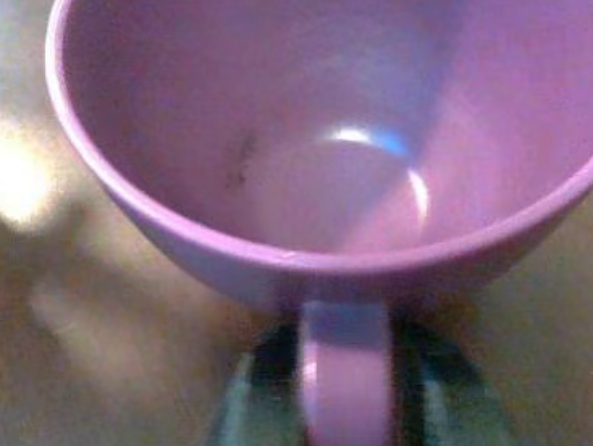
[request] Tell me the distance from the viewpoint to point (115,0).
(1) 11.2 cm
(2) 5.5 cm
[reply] 1
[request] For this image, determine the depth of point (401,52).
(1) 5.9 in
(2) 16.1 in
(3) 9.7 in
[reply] 1
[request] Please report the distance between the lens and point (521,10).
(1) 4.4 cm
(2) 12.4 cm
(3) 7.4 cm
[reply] 2
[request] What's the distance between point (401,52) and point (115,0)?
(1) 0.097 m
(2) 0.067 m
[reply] 2
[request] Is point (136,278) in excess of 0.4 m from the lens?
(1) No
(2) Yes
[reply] 1
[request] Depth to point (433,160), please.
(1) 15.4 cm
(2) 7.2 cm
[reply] 1
